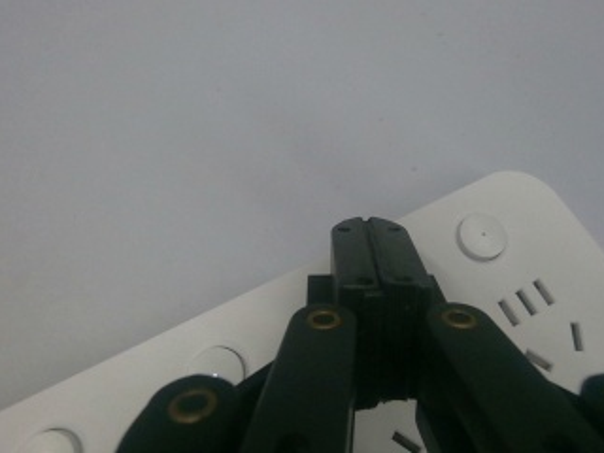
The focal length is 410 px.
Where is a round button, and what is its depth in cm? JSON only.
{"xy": [482, 236], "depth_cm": 12.3}
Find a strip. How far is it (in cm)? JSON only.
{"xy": [533, 312], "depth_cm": 11.5}
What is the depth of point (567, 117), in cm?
18.3
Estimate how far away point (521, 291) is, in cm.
11.8
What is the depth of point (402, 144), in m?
0.17
